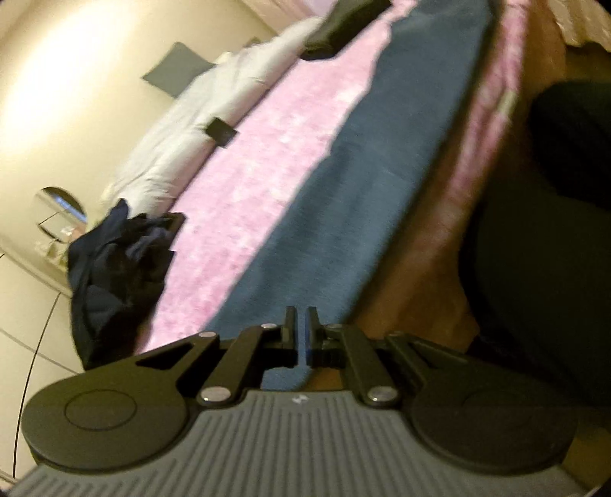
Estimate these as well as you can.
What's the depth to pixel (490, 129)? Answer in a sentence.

Judging by eye, pixel (490, 129) is 217 mm from the camera.

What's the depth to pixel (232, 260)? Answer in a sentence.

Judging by eye, pixel (232, 260) is 411 mm from the camera.

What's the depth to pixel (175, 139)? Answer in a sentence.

Judging by eye, pixel (175, 139) is 1017 mm from the camera.

